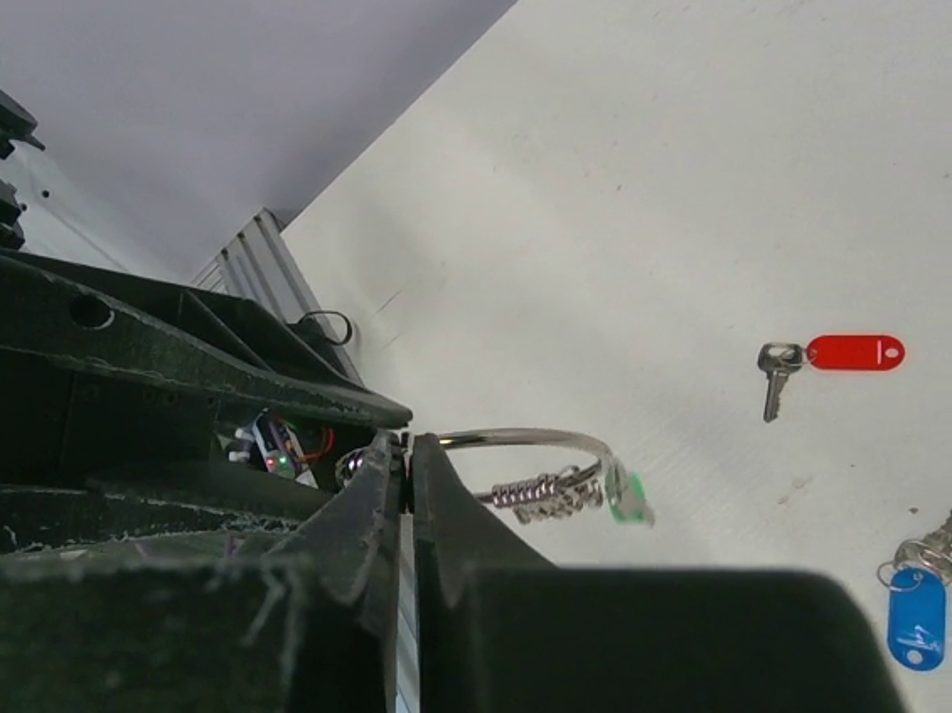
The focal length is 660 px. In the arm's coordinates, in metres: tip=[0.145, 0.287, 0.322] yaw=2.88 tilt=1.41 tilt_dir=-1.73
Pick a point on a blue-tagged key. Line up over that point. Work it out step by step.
Blue-tagged key: at (915, 590)
Where the gripper would land: (697, 615)
Offset right in the image ≈ 0.107 m
Offset up in the image ≈ 0.003 m
Image right, in the arm's axes = (cos(yaw), sin(yaw)) = (cos(2.88), sin(2.88)) = (-0.966, 0.259)
Image up, in the arm's axes = (-sin(yaw), cos(yaw)) = (-0.259, -0.966)
Move = offset right × image right + offset up × image up = 0.107 × (-0.966, 0.259) + 0.003 × (-0.259, -0.966) = (-0.104, 0.025) m
Goal = tip + move = (0.145, 0.287) + (-0.104, 0.025) = (0.041, 0.312) m
Distance to move = √((-0.104)² + 0.025²) = 0.107 m
Already lined up (within 0.02 m)? 0.107 ≥ 0.02, so no
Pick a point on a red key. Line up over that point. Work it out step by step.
Red key: at (868, 354)
Where the gripper would land: (697, 615)
Offset right in the image ≈ 0.124 m
Offset up in the image ≈ 0.136 m
Image right, in the arm's axes = (cos(yaw), sin(yaw)) = (cos(2.88), sin(2.88)) = (-0.966, 0.259)
Image up, in the arm's axes = (-sin(yaw), cos(yaw)) = (-0.259, -0.966)
Move = offset right × image right + offset up × image up = 0.124 × (-0.966, 0.259) + 0.136 × (-0.259, -0.966) = (-0.155, -0.099) m
Goal = tip + move = (0.145, 0.287) + (-0.155, -0.099) = (-0.010, 0.188) m
Distance to move = √((-0.155)² + (-0.099)²) = 0.184 m
Already lined up (within 0.02 m)? 0.184 ≥ 0.02, so no
